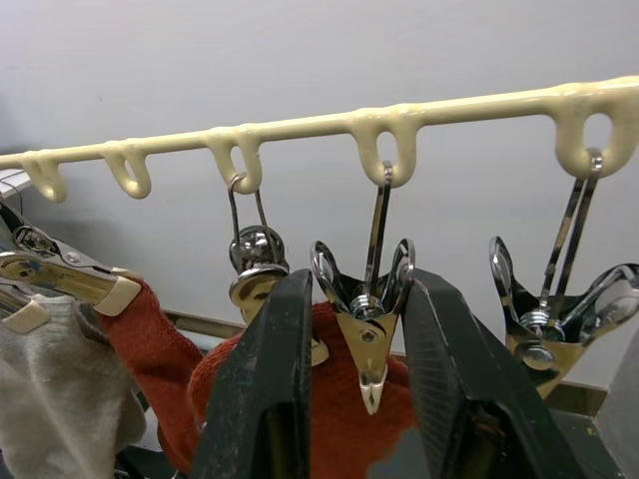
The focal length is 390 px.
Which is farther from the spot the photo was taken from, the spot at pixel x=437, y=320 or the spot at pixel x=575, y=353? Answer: spot at pixel x=575, y=353
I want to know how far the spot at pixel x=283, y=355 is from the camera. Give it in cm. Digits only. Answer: 6.7
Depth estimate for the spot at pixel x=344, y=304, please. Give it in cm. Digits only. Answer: 10.2
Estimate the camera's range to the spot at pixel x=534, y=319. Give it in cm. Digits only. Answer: 9.5
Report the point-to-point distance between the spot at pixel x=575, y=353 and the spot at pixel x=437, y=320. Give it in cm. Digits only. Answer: 4.8
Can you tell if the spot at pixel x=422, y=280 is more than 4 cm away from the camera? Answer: Yes
